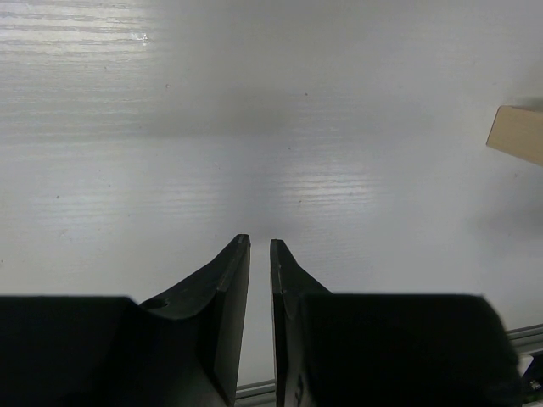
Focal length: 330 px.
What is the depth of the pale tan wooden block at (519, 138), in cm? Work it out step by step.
Actual size ≈ 3.0 cm
Endpoints: (514, 155), (529, 110)
Size in the image = √((529 − 514)² + (155 − 110)²) = 47 px
Depth = focal length × actual size / size in the image = 330 × 3.0 / 47 = 21.1 cm
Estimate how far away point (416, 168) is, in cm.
24.1
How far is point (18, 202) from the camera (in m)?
0.185
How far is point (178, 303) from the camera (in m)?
0.075
